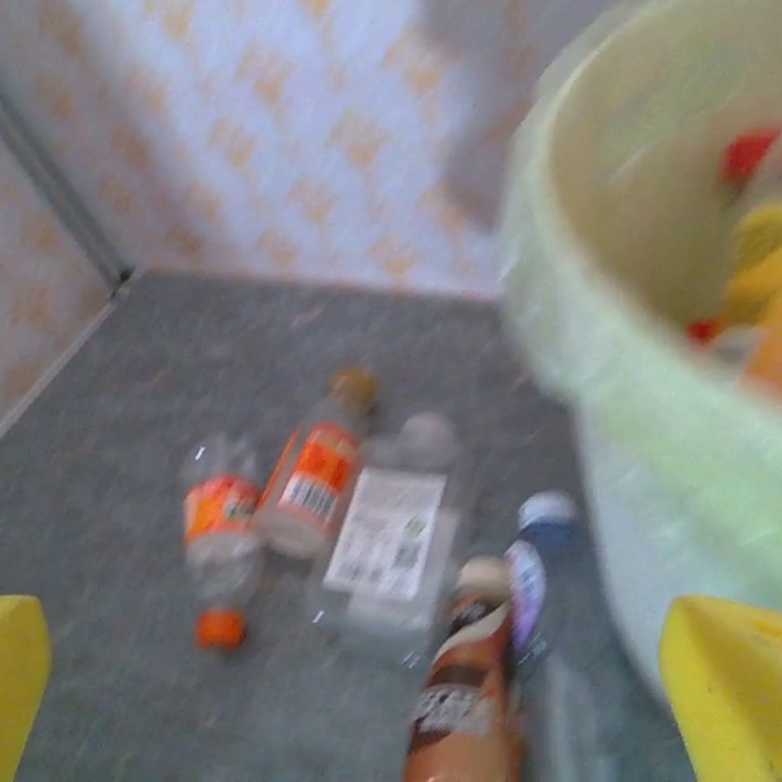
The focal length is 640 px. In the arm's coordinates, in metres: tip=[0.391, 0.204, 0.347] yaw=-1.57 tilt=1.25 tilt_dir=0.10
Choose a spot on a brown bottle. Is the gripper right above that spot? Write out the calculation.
Brown bottle: at (463, 686)
Spot straight below the gripper: below the image
Gap right in the image ≈ -0.019 m
Gap up in the image ≈ 0.082 m
Image right, in the arm's axes = (cos(yaw), sin(yaw)) = (cos(-1.57), sin(-1.57)) = (0.001, -1.000)
Image up, in the arm's axes = (-sin(yaw), cos(yaw)) = (1.000, 0.001)
Move = gap right × image right + gap up × image up = -0.019 × (0.001, -1.000) + 0.082 × (1.000, 0.001) = (0.082, 0.019) m
Goal = tip + move = (0.391, 0.204) + (0.082, 0.019) = (0.473, 0.223) m
Length of the move = √(0.082² + 0.019²) = 0.084 m
Lined up (within 0.02 m)? 0.084 ≥ 0.02, so no
